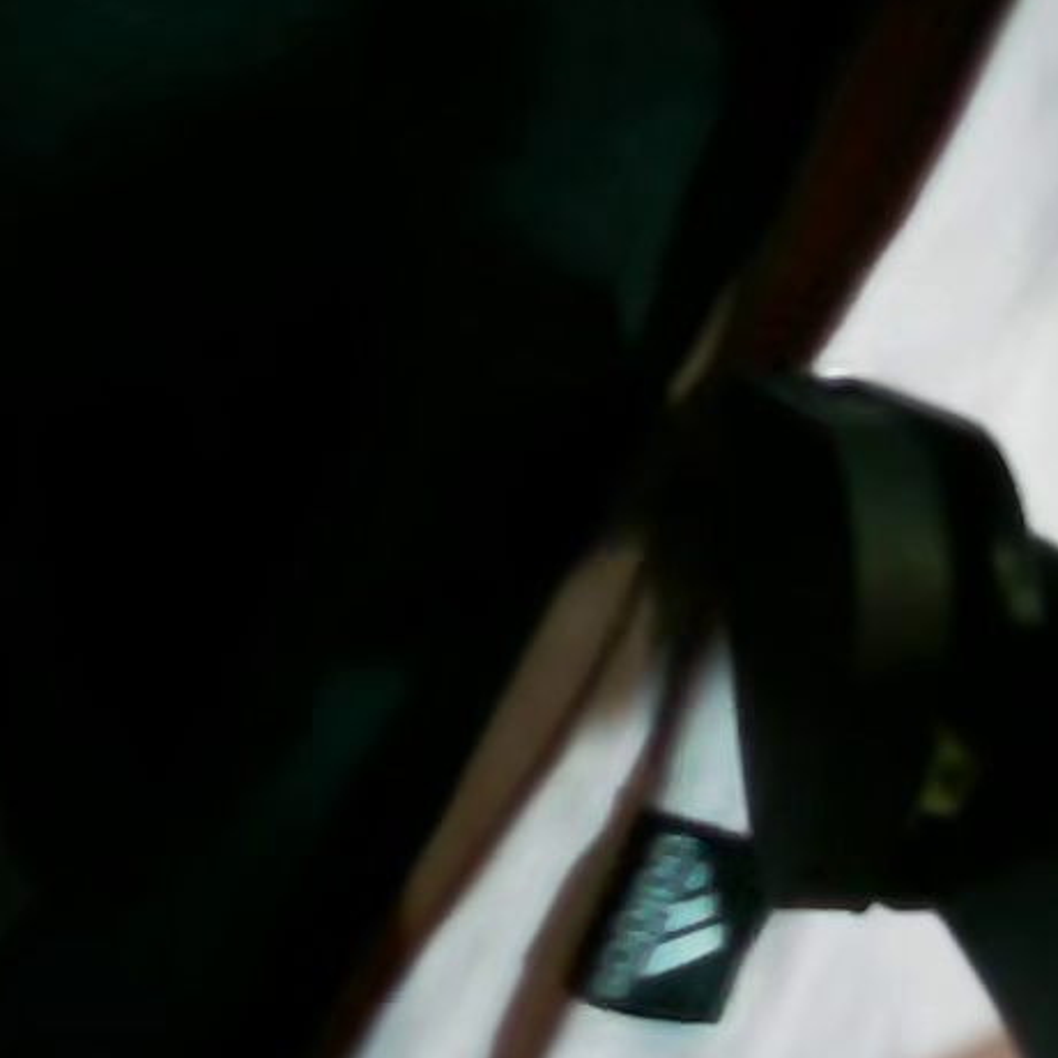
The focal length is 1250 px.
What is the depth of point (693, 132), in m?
0.103
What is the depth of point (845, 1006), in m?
0.099
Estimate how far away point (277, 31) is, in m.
0.098
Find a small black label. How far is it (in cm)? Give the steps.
Pixel: (679, 916)
Edges: (638, 1014), (717, 828)
Span in the image = √((717 − 638)² + (1014 − 828)²) = 202 px
Actual span ≈ 1.6 cm
Distance = focal length × actual span / span in the image = 1250 × 1.6 / 202 = 9.9 cm
